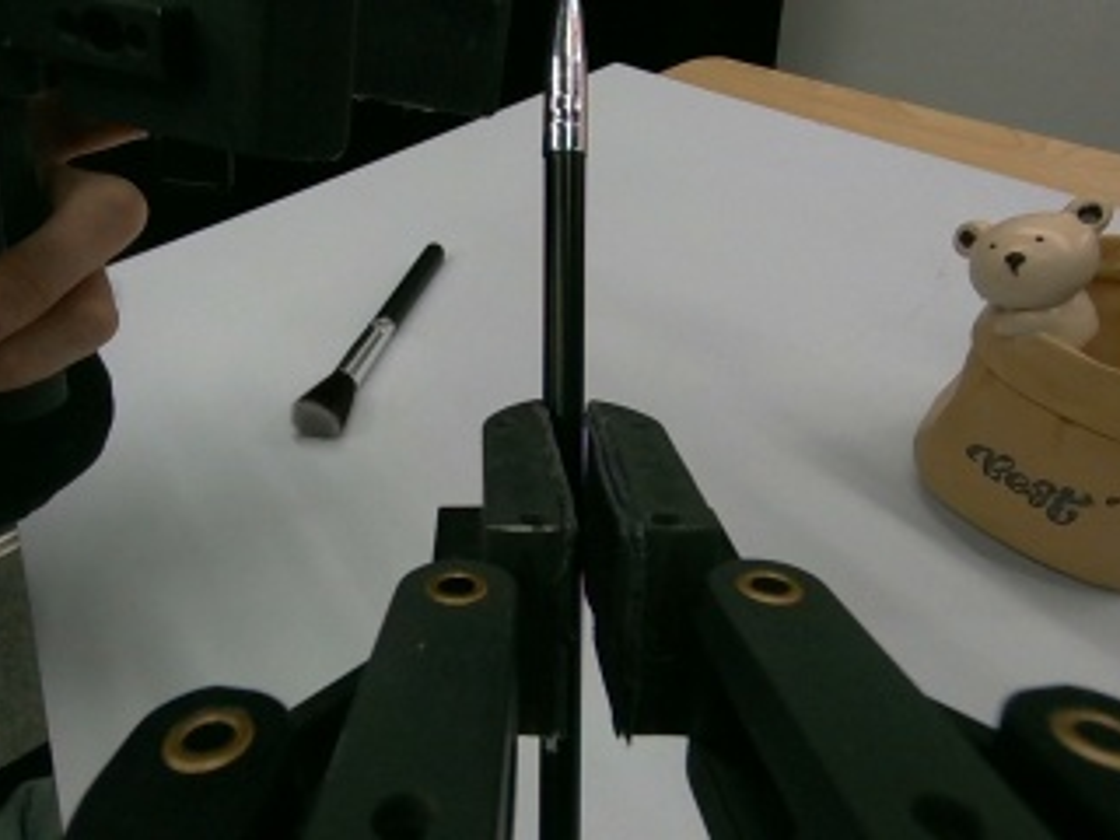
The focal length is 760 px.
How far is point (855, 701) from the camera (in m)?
0.055
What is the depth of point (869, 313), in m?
0.335
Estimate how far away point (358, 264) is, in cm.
44.2
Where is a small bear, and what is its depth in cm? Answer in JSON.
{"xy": [1034, 253], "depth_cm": 18.8}
